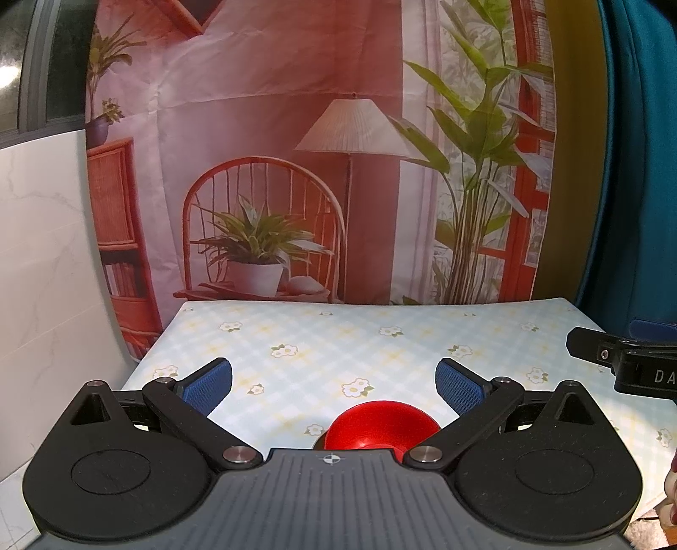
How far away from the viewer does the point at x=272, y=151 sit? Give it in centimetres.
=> Close to 59.2 cm.
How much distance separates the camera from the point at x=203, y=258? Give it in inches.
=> Approximately 27.4 in.
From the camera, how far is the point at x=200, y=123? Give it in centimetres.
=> The camera is 55.4 cm from the point at x=200, y=123.
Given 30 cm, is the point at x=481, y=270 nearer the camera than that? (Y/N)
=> N
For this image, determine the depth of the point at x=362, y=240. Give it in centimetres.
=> That's 67.8 cm.
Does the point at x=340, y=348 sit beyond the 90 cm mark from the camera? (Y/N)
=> N
